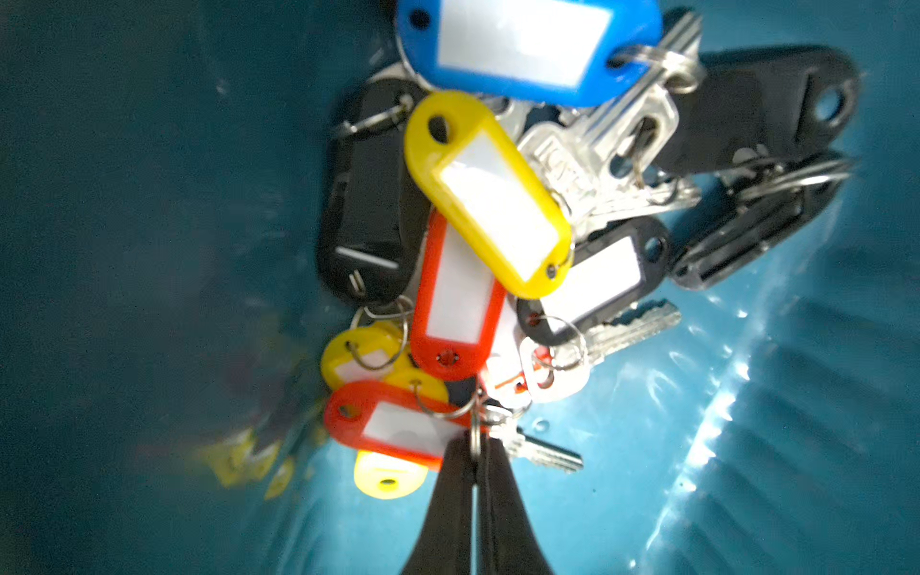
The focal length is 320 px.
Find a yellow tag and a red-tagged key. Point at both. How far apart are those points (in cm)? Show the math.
Yellow tag: pixel (388, 477), depth ~ 9.9 cm
Red-tagged key: pixel (461, 294), depth ~ 8.0 cm
Difference across the image ~ 5.9 cm
Depth difference = 9.9 - 8.0 = 1.9 cm
Distance = sqrt(difference across the image**2 + depth difference**2) = sqrt(5.9**2 + 1.9**2) = 6.2 cm
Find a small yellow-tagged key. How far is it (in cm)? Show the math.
Pixel: (471, 170)
Edge pixels: (422, 102), (554, 289)
Apparent span = sqrt((554 - 422)**2 + (289 - 102)**2) = 229 px
Actual span ~ 4.8 cm
Depth = focal length * actual span / apparent span = 320 * 4.8 / 229 = 6.7 cm
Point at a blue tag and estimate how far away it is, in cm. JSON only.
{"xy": [532, 51], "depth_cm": 6.0}
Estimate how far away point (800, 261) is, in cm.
9.7
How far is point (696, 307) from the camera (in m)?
0.101
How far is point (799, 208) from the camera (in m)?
0.086
